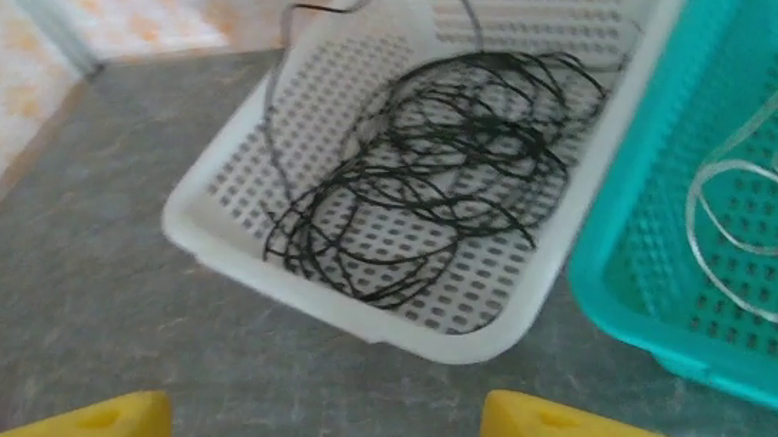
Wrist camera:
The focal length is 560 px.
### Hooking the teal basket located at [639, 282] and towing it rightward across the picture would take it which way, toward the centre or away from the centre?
Away from the centre.

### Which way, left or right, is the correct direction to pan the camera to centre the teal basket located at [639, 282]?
Right.

